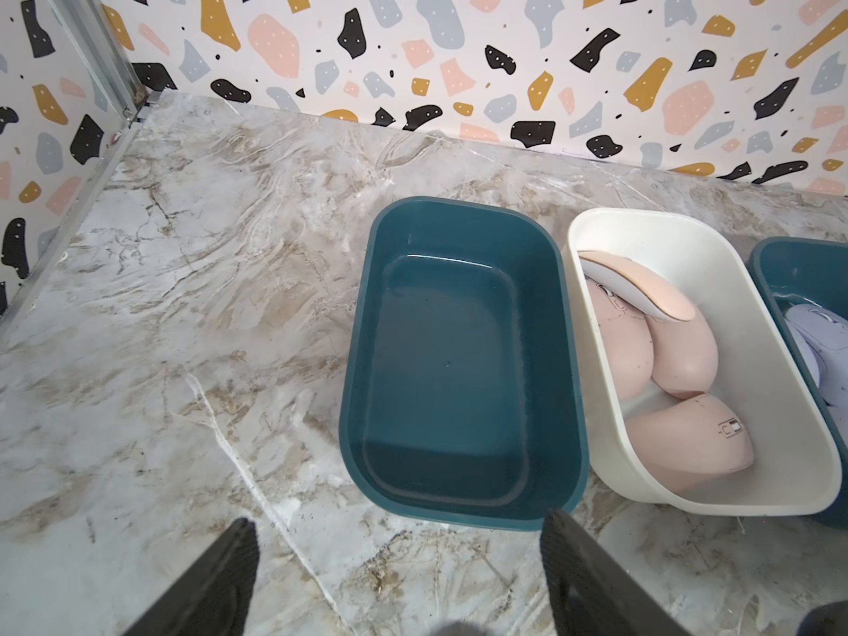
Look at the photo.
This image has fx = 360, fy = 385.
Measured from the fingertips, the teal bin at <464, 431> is 20.6 cm away.
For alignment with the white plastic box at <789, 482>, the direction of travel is right.
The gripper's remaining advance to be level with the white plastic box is 12.0 cm.
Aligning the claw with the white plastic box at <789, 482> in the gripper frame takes 28.7 cm right and 11.9 cm down.
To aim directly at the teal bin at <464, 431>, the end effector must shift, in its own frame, down.
